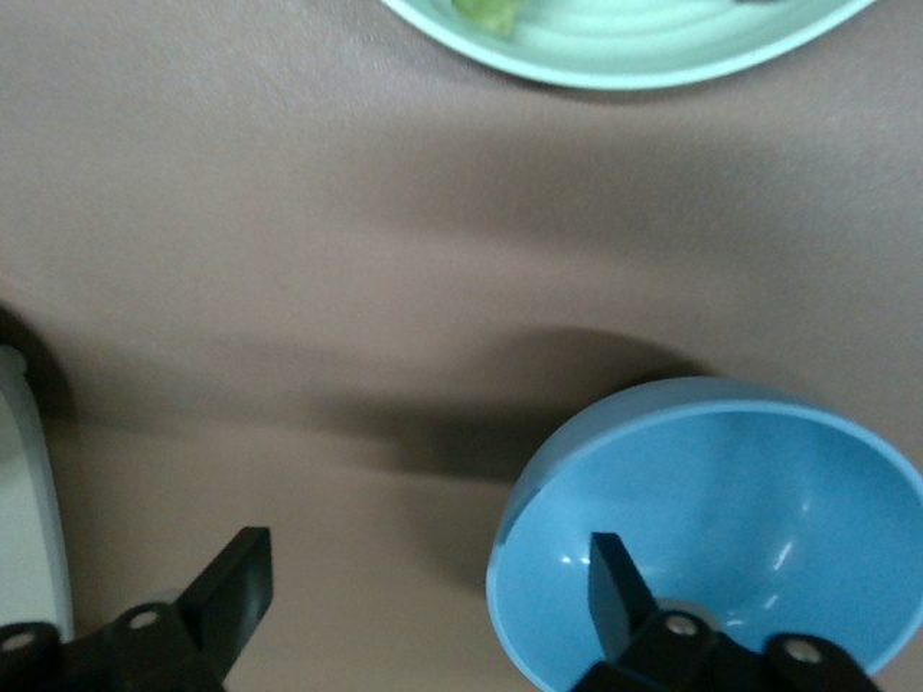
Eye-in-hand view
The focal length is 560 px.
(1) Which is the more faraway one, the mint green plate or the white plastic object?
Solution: the white plastic object
